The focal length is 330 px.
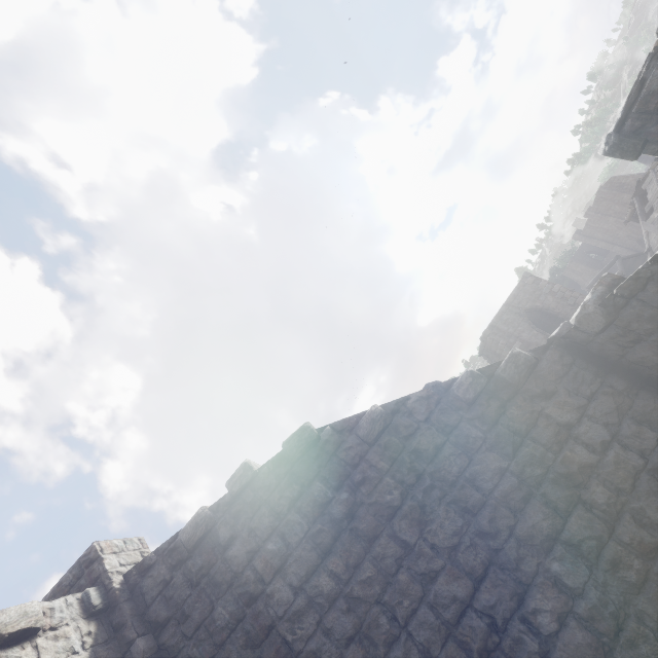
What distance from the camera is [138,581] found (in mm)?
6070

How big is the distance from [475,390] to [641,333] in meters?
2.46

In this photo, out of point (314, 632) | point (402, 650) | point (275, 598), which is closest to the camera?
point (402, 650)

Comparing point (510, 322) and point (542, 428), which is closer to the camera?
point (542, 428)

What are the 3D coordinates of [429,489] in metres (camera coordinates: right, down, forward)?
(1.66, 2.67, 5.45)

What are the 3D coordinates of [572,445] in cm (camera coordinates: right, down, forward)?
(387, 186, 523)

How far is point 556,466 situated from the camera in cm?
515

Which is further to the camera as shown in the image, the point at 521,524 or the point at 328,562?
the point at 328,562

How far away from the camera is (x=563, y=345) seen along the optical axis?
6016 mm

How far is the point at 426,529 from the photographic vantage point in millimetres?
5188

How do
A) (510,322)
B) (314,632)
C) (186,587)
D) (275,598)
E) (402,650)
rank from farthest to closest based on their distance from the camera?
(510,322) → (186,587) → (275,598) → (314,632) → (402,650)

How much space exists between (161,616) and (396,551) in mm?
4235

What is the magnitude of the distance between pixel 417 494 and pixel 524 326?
2153 cm

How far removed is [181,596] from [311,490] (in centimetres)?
285

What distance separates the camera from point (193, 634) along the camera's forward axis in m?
5.41

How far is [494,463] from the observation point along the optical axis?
5391 millimetres

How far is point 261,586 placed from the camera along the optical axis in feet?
17.9

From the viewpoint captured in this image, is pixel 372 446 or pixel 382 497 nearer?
pixel 382 497

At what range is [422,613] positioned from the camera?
4.72 meters

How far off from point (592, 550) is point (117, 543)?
8.43m

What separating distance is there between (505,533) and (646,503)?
1.97 m

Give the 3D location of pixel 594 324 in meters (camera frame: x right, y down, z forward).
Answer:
(4.16, -0.07, 5.14)

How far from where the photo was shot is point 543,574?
15.0 ft
